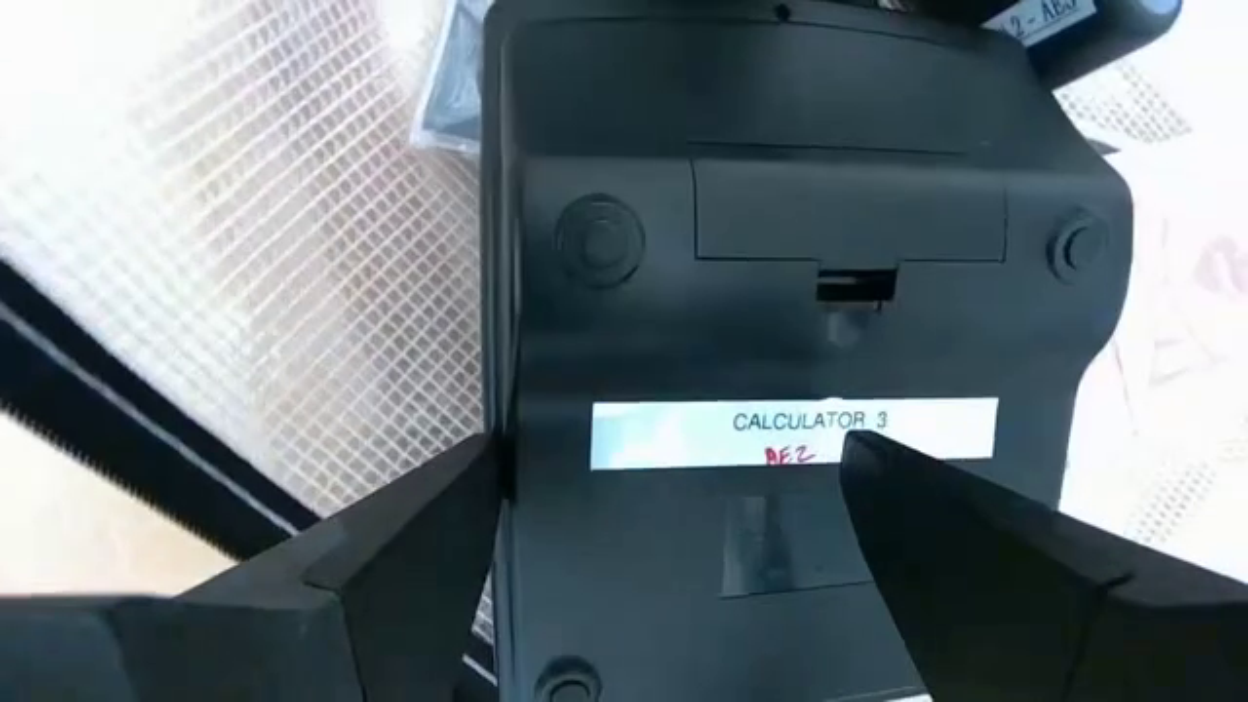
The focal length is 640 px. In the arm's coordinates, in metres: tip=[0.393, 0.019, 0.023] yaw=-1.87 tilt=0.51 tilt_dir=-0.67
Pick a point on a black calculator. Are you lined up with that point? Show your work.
Black calculator: pixel (782, 390)
Where the gripper would land: (681, 460)
Gap right in the picture ≈ 0.015 m
Gap up in the picture ≈ 0.012 m
Picture right, in the arm's axes = (cos(yaw), sin(yaw)) = (cos(-1.87), sin(-1.87)) = (-0.295, -0.956)
Picture up, in the arm's axes = (-sin(yaw), cos(yaw)) = (0.956, -0.295)
Move = gap right · picture right + gap up · picture up = 0.015 · (-0.295, -0.956) + 0.012 · (0.956, -0.295) = (0.007, -0.018) m
Target = tip + move = (0.393, 0.019) + (0.007, -0.018) = (0.400, 0.001) m
Length of the move = √(0.007² + (-0.018)²) = 0.019 m
Lined up (within 0.02 m)? 0.019 < 0.02, so yes
